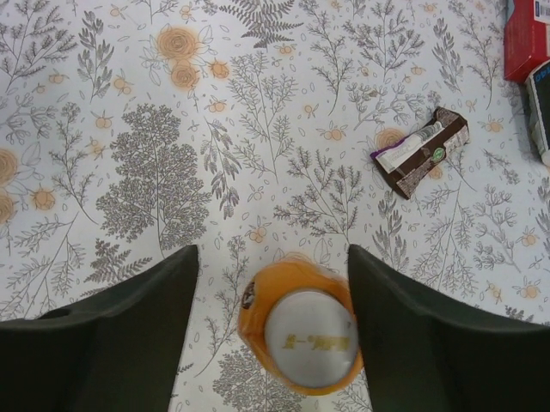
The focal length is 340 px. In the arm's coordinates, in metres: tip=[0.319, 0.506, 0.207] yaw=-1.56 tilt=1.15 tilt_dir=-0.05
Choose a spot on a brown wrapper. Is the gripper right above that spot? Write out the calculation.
Brown wrapper: pixel (406, 178)
Going straight down, the gripper lands at: (247, 281)
Gap right in the picture ≈ 0.161 m
Gap up in the picture ≈ 0.105 m
Picture right, in the arm's axes = (cos(yaw), sin(yaw)) = (cos(-1.56), sin(-1.56)) = (0.011, -1.000)
Picture up, in the arm's axes = (-sin(yaw), cos(yaw)) = (1.000, 0.011)
Move = gap right · picture right + gap up · picture up = 0.161 · (0.011, -1.000) + 0.105 · (1.000, 0.011) = (0.107, -0.160) m
Target = tip + move = (0.319, 0.506) + (0.107, -0.160) = (0.426, 0.346) m
Length of the move = √(0.107² + (-0.160)²) = 0.192 m
Lined up (within 0.02 m)? 0.192 ≥ 0.02, so no
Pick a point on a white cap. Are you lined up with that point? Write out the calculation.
White cap: pixel (312, 342)
Going straight down, the gripper lands at: (247, 281)
Gap right in the picture ≈ 0.012 m
Gap up in the picture ≈ -0.035 m
Picture right, in the arm's axes = (cos(yaw), sin(yaw)) = (cos(-1.56), sin(-1.56)) = (0.011, -1.000)
Picture up, in the arm's axes = (-sin(yaw), cos(yaw)) = (1.000, 0.011)
Move = gap right · picture right + gap up · picture up = 0.012 · (0.011, -1.000) + (-0.035) · (1.000, 0.011) = (-0.035, -0.012) m
Target = tip + move = (0.319, 0.506) + (-0.035, -0.012) = (0.284, 0.494) m
Length of the move = √((-0.035)² + (-0.012)²) = 0.037 m
Lined up (within 0.02 m)? 0.037 ≥ 0.02, so no
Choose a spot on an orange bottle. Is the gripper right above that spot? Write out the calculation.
Orange bottle: pixel (296, 318)
Going straight down, the gripper lands at: (247, 281)
Gap right in the picture ≈ 0.006 m
Gap up in the picture ≈ -0.027 m
Picture right, in the arm's axes = (cos(yaw), sin(yaw)) = (cos(-1.56), sin(-1.56)) = (0.011, -1.000)
Picture up, in the arm's axes = (-sin(yaw), cos(yaw)) = (1.000, 0.011)
Move = gap right · picture right + gap up · picture up = 0.006 · (0.011, -1.000) + (-0.027) · (1.000, 0.011) = (-0.027, -0.006) m
Target = tip + move = (0.319, 0.506) + (-0.027, -0.006) = (0.292, 0.500) m
Length of the move = √((-0.027)² + (-0.006)²) = 0.028 m
Lined up (within 0.02 m)? 0.028 ≥ 0.02, so no
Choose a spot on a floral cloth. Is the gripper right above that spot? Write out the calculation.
Floral cloth: pixel (218, 124)
Going straight down, the gripper lands at: (247, 281)
Gap right in the picture ≈ -0.035 m
Gap up in the picture ≈ 0.161 m
Picture right, in the arm's axes = (cos(yaw), sin(yaw)) = (cos(-1.56), sin(-1.56)) = (0.011, -1.000)
Picture up, in the arm's axes = (-sin(yaw), cos(yaw)) = (1.000, 0.011)
Move = gap right · picture right + gap up · picture up = -0.035 · (0.011, -1.000) + 0.161 · (1.000, 0.011) = (0.161, 0.037) m
Target = tip + move = (0.319, 0.506) + (0.161, 0.037) = (0.480, 0.543) m
Length of the move = √(0.161² + 0.037²) = 0.165 m
Lined up (within 0.02 m)? 0.165 ≥ 0.02, so no
